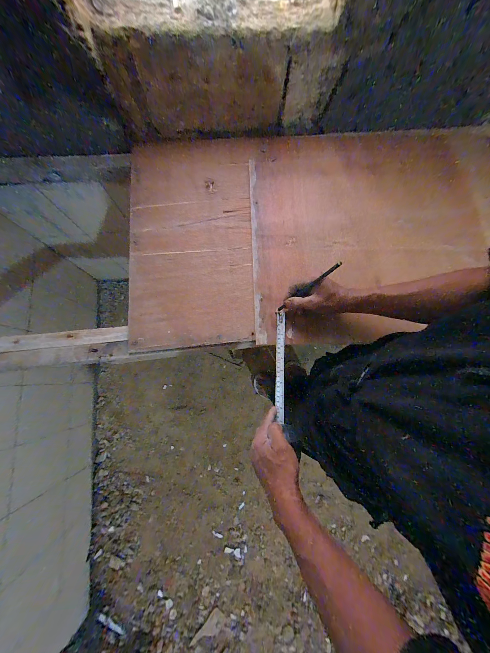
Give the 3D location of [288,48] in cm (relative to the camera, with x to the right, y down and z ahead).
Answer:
(9.3, -60.2, 47.2)

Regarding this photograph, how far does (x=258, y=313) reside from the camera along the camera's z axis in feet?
1.59

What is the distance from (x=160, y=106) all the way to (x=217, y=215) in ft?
1.01

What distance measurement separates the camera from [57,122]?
1.776 feet

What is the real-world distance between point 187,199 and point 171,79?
261mm

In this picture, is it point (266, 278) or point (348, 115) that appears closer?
point (266, 278)

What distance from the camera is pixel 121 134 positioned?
58.6 centimetres

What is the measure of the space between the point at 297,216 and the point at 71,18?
56.0cm

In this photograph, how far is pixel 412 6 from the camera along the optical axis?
448mm

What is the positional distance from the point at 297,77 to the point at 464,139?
1.893 ft

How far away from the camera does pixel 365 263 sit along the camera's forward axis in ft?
1.68

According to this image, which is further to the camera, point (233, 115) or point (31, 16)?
point (233, 115)

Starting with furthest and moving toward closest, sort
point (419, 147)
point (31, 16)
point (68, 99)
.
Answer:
1. point (419, 147)
2. point (68, 99)
3. point (31, 16)

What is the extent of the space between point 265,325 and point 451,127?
2.860ft

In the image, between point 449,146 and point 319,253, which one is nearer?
point 319,253

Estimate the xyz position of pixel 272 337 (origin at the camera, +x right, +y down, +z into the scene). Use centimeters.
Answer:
(6.0, 2.4, 47.1)

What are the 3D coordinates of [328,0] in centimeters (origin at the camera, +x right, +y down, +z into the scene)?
(17.1, -66.6, 44.7)

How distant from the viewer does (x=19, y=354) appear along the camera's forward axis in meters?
0.48

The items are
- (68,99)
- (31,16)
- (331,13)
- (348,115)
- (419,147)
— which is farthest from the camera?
(419,147)

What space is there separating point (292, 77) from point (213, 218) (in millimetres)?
373

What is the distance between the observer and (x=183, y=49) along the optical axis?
1.536 feet

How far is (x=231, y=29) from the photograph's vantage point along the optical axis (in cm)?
45.0

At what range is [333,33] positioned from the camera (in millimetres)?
461
